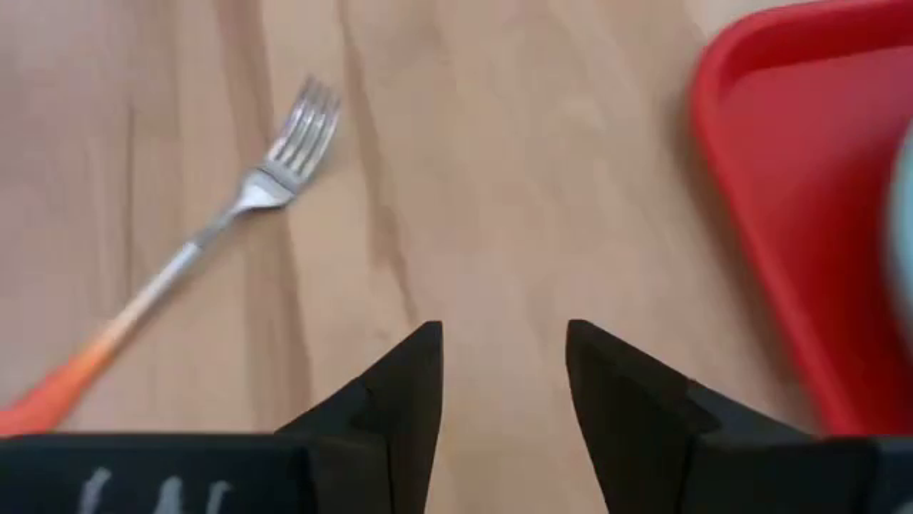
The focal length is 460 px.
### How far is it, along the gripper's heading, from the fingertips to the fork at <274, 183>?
0.124 meters.

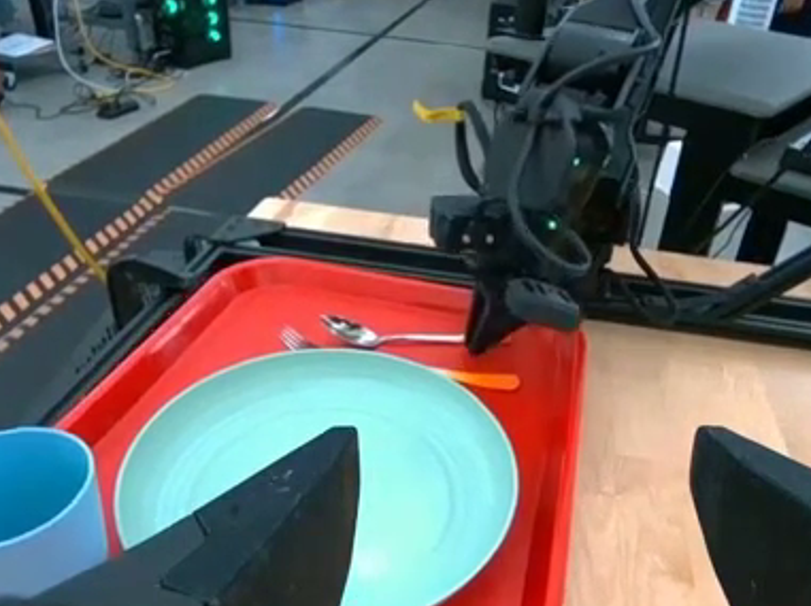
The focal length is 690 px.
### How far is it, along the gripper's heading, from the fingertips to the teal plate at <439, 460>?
0.337 meters.

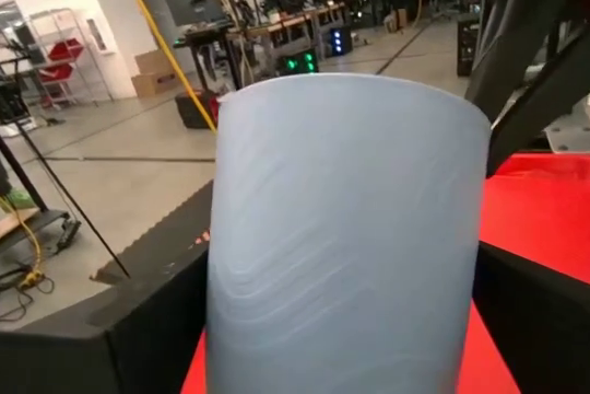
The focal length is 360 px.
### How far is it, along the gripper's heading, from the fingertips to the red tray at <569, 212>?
0.201 meters.

